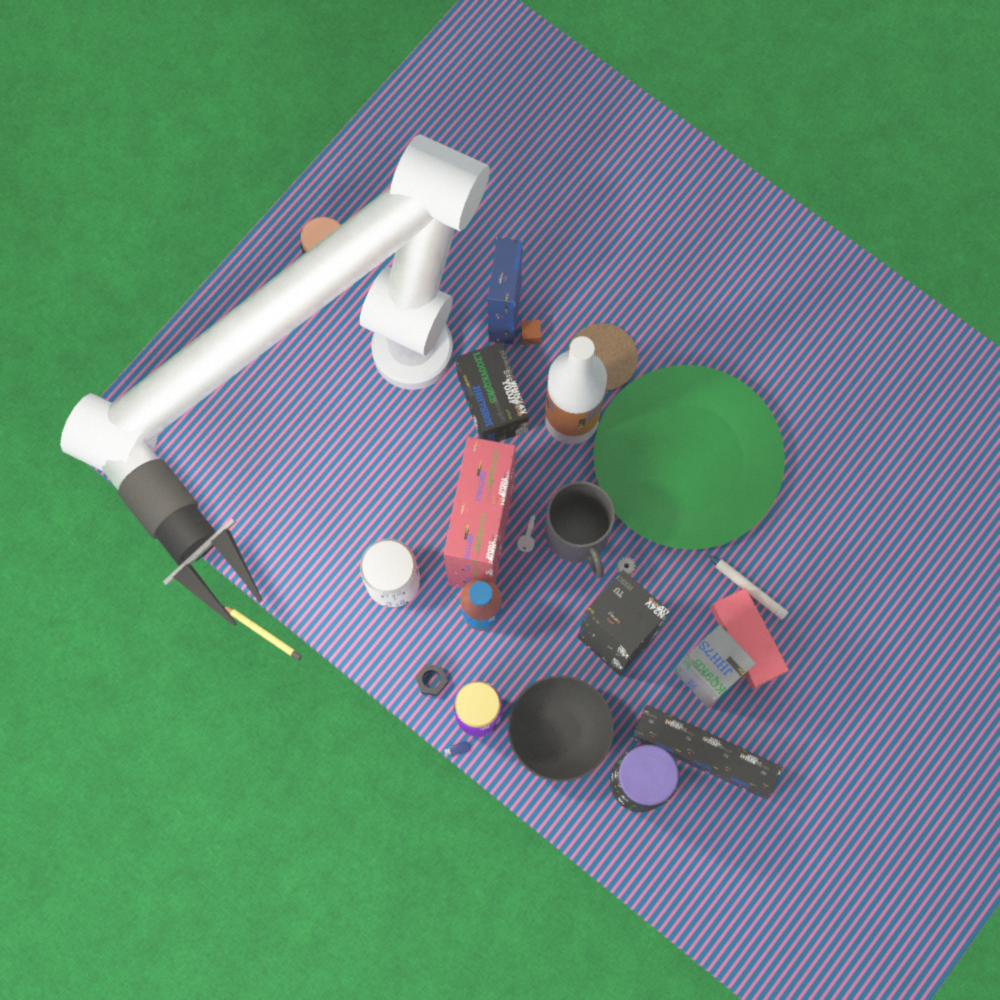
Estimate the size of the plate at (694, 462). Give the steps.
True size ≈ 26.4 cm
Opposite edges: (622, 389), (755, 523)
Size in pixels = √((755 − 622)² + (523 − 389)²) = 189 px
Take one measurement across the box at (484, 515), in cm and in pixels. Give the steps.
True size ≈ 6.9 cm
Opposite edges: (453, 509), (507, 520)
Size in pixels = √((507 − 453)² + (520 − 509)²) = 55 px
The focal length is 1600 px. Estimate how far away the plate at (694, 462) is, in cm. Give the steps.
Depth = focal length × true size / size in pixels = 1600 × 26.4 / 189 = 223.5 cm
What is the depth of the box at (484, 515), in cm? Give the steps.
Depth = focal length × true size / size in pixels = 1600 × 6.9 / 55 = 200.7 cm
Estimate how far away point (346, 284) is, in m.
2.006
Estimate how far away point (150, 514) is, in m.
2.049
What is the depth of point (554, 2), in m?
3.426
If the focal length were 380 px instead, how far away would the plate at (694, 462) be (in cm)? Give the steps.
Depth = focal length × true size / size in pixels = 380 × 26.4 / 189 = 53.1 cm
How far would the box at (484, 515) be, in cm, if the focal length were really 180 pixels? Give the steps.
Depth = focal length × true size / size in pixels = 180 × 6.9 / 55 = 22.6 cm
